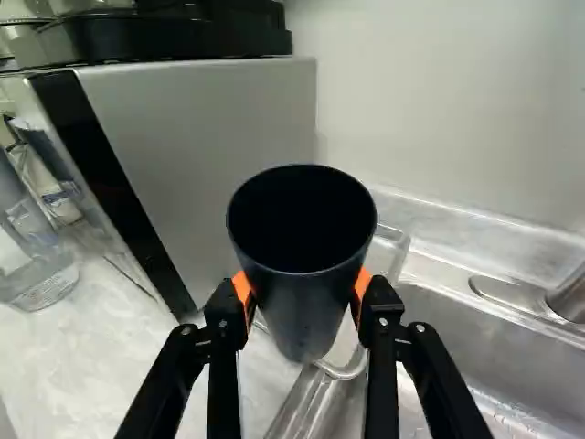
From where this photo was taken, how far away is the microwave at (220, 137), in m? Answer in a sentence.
The microwave at (220, 137) sits 0.254 m from the camera.

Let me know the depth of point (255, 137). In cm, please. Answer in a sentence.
The range from the camera to point (255, 137) is 30.3 cm.

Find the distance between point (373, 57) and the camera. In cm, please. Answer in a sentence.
Point (373, 57) has a depth from the camera of 38.5 cm.

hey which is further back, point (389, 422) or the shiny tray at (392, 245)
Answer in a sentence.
As for point (389, 422) and the shiny tray at (392, 245), the farther away is the shiny tray at (392, 245).

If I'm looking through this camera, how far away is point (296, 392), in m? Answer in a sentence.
Point (296, 392) appears at a camera distance of 0.270 m.

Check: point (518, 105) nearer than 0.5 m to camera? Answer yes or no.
Yes

